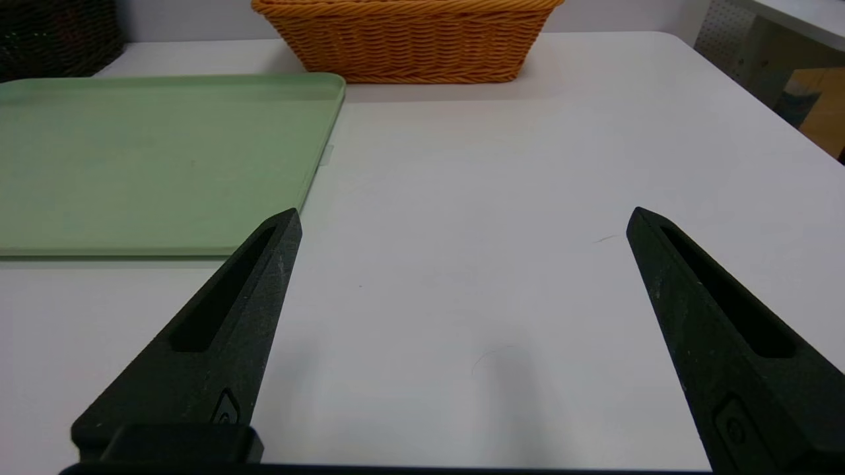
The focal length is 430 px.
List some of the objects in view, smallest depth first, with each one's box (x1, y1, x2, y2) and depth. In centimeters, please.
1. green tray: [0, 73, 345, 257], 34.3 cm
2. orange wicker basket: [252, 0, 563, 83], 41.2 cm

